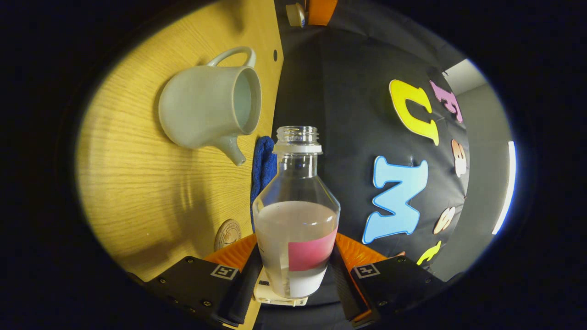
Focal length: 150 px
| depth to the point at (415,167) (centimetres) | 41.5 |
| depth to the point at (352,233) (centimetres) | 43.0 |
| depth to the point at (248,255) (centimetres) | 8.5 |
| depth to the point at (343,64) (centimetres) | 40.9 |
